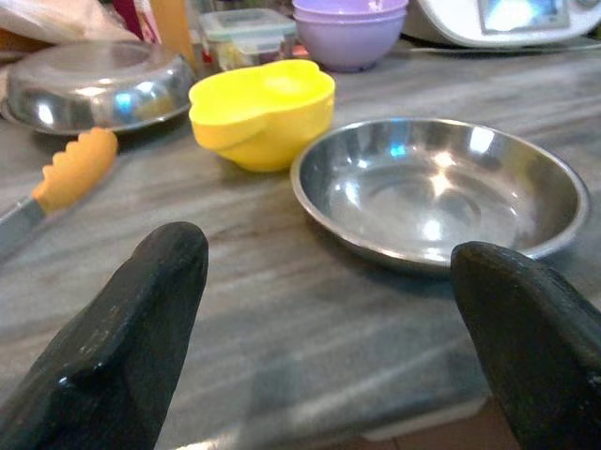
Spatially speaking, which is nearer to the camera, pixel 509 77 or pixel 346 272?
pixel 346 272

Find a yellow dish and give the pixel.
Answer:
(261, 105)

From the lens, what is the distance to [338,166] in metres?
0.254

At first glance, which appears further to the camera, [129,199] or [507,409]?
[129,199]

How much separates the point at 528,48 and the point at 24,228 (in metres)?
0.606

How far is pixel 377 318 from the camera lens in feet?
0.578

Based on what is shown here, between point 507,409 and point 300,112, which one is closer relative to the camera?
point 507,409

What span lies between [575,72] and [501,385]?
1.653ft

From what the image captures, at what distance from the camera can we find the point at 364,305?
182 mm

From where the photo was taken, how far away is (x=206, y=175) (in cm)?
28.4

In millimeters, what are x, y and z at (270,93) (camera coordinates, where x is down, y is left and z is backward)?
(-109, 29, -316)

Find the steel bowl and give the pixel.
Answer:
[441,192]

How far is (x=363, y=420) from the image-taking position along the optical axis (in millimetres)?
143

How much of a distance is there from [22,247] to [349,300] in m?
0.196

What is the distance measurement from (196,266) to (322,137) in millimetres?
183

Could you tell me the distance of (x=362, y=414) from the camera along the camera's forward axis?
14.3 cm

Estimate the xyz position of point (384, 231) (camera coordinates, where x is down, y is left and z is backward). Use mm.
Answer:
(4, -46, -224)

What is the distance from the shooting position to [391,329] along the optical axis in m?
0.171

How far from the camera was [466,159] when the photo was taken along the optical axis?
0.263 m
